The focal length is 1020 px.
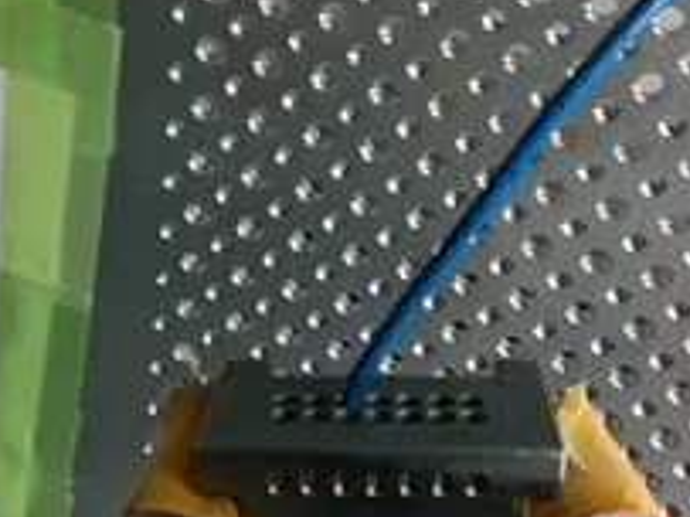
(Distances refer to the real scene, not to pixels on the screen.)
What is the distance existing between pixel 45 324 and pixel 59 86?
3.92 inches

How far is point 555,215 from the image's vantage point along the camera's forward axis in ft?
1.102

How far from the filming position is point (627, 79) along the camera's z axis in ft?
1.025

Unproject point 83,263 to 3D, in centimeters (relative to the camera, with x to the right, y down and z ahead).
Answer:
(-9.9, 0.2, 39.1)

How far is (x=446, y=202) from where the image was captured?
34.5 centimetres

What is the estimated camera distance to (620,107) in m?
0.316

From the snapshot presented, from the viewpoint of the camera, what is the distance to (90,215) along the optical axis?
1.252ft

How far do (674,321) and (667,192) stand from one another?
1.82 inches

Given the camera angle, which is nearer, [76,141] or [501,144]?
[501,144]

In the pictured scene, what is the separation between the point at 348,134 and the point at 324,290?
6.1cm

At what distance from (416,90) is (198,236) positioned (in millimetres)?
99

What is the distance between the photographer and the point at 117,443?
0.425 metres

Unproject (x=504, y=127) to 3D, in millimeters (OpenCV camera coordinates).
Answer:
(52, -42, 330)

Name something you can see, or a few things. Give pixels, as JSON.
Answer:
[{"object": "blue cable", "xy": [542, 124]}]

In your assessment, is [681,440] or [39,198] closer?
[681,440]

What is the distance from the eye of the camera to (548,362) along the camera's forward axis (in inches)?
14.14

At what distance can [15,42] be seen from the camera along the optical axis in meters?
0.359

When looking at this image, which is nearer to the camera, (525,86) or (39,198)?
(525,86)
